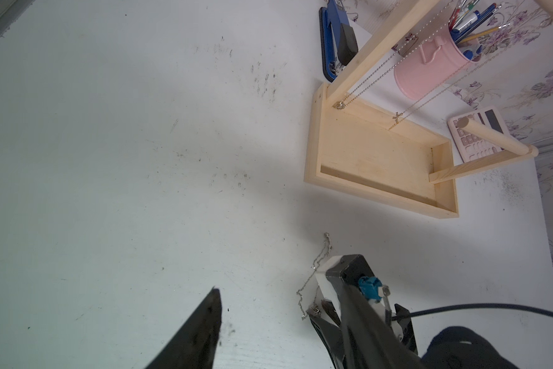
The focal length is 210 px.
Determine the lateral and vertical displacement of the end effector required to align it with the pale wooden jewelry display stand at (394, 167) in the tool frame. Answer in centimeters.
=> 20.7 cm right; 7.5 cm down.
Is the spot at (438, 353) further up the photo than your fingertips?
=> No.
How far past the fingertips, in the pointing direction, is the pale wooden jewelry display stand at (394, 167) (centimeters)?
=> Around 30.3 cm.
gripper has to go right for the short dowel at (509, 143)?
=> Yes.
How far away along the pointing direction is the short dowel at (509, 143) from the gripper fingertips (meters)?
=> Around 0.215 m.
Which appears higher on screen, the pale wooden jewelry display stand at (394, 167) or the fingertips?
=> The pale wooden jewelry display stand at (394, 167).
